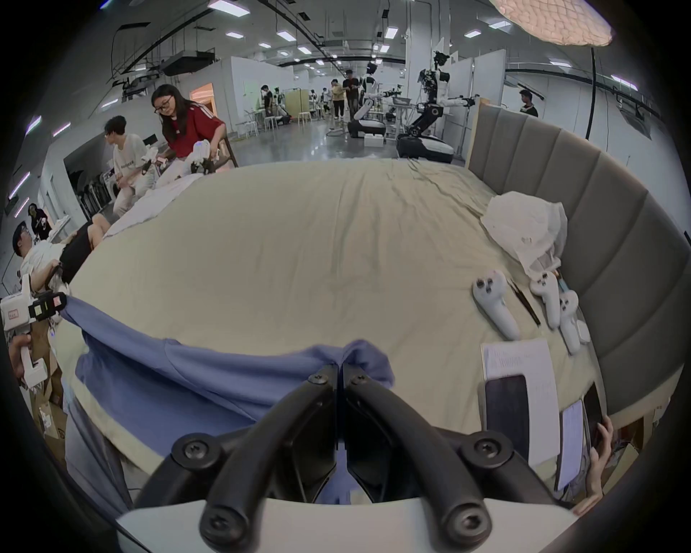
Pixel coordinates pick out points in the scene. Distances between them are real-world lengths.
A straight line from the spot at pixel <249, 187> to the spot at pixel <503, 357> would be 34 in long.
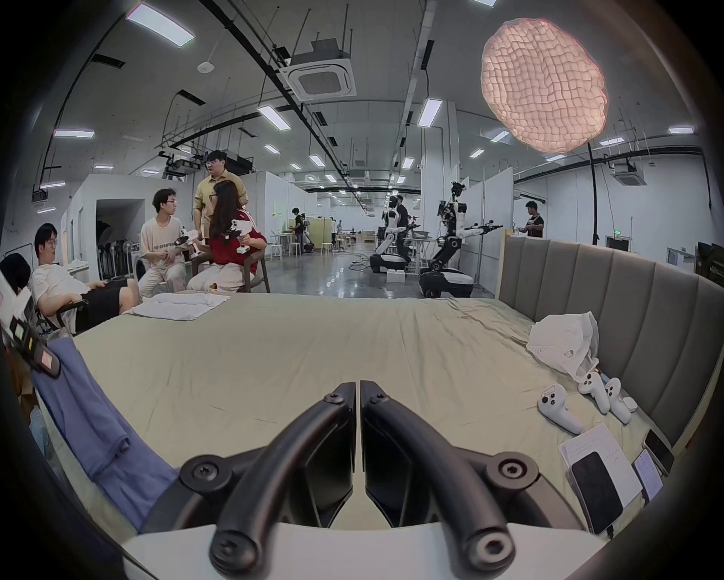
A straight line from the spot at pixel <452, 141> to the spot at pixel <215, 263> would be 258 in long.
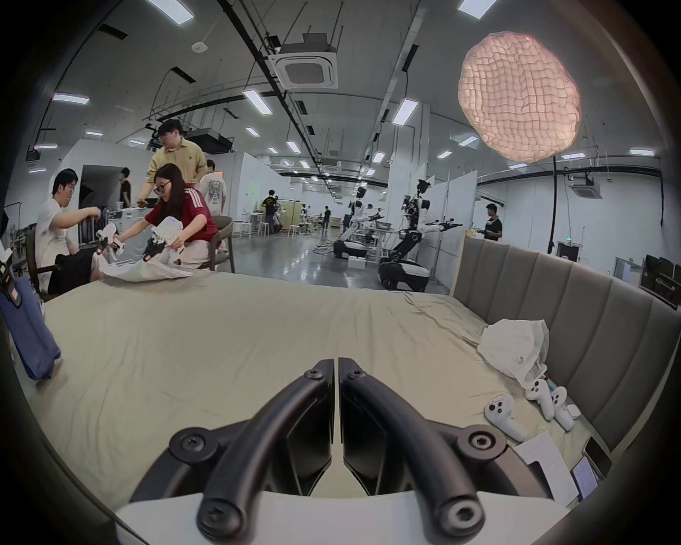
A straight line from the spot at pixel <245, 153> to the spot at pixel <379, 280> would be 245 in long.
